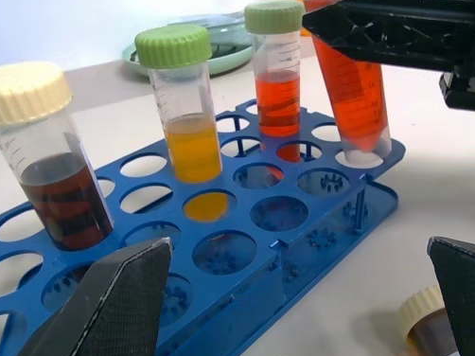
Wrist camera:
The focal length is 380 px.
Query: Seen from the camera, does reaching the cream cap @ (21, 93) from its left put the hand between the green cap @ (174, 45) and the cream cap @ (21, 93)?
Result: No
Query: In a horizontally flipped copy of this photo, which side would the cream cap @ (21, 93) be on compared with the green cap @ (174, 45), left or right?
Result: Right
